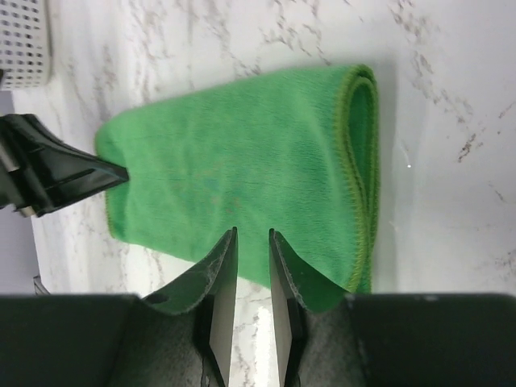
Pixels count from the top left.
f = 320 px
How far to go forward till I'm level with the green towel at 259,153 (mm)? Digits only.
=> 69
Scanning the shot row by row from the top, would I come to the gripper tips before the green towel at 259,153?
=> no
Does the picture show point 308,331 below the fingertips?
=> yes
